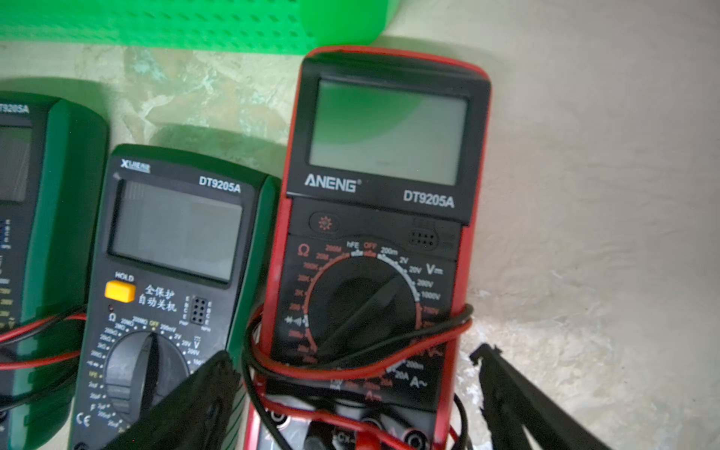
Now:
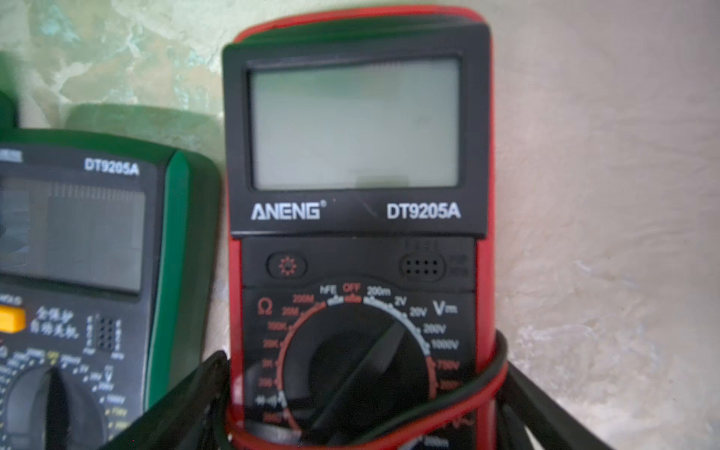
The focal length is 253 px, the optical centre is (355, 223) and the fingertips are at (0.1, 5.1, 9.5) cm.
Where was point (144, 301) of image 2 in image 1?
[232, 289]
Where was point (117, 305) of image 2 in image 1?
[210, 290]
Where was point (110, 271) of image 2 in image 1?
[207, 263]
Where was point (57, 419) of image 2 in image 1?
[152, 374]
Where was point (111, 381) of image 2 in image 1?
[198, 348]
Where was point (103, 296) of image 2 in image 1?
[200, 282]
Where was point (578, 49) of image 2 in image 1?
[556, 108]
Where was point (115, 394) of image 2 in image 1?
[200, 358]
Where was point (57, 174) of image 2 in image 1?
[175, 185]
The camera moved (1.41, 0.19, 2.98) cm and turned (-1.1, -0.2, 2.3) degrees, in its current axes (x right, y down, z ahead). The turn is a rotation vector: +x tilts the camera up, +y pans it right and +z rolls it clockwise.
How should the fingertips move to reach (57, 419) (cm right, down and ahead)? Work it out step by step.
Match in image 1: (152, 374)
Lens distortion: small
Without the rotation = (152, 374) rotated by (1.1, 0.2, -2.3) degrees = (162, 375)
Shift in x = 162 - 57 = 105 px
Pixels from centre = 162 - 355 = -193 px
Depth = (focal length · move right - pixels from centre · move ahead) / shift = (253 · 1.41 - (-193) · 2.98) / 105 = (356.73 - (-575.14)) / 105 = 931.87 / 105 = 8.9 cm
Right of the camera ≈ -10.5 cm
Down from the camera ≈ 6.4 cm
From the fingertips = (right, down, depth) - fingertips = (-10.5, 6.4, 8.9) - (0.1, 5.1, 9.5) = (-10.6, 1.3, -0.6) cm
Would the fingertips close on that exact spot? no
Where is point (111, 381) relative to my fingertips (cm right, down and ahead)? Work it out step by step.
Match in image 1: (198, 348)
Lens distortion: small
Without the rotation = (198, 348) rotated by (1.1, 0.2, -2.3) degrees = (206, 348)
Shift in x = 206 - 111 = 95 px
Pixels from centre = 206 - 355 = -149 px
Depth = (focal length · move right - pixels from centre · move ahead) / shift = (253 · 1.41 - (-149) · 2.98) / 95 = (356.73 - (-444.02)) / 95 = 800.75 / 95 = 8.4 cm
Right of the camera ≈ -8.2 cm
Down from the camera ≈ 4.9 cm
From the fingertips = (right, down, depth) - fingertips = (-8.2, 4.9, 8.4) - (0.1, 5.1, 9.5) = (-8.3, -0.2, -1.1) cm
Would the fingertips close on that exact spot? no
